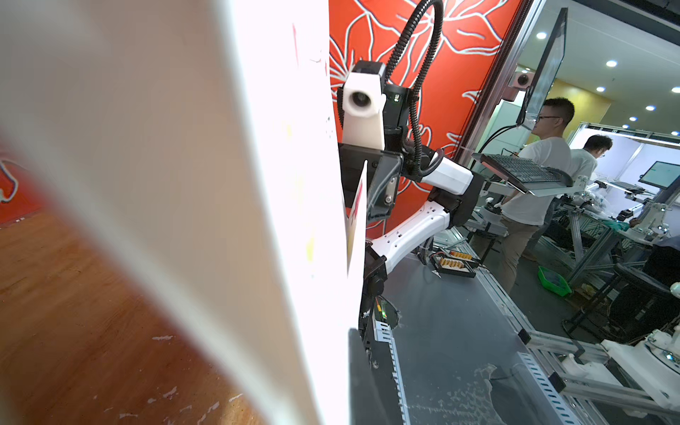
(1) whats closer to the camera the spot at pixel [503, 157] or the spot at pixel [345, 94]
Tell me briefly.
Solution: The spot at pixel [345, 94], it seems.
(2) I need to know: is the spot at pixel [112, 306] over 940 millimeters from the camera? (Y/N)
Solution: N
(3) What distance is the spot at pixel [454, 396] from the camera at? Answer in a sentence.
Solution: The spot at pixel [454, 396] sits about 449 millimeters away.
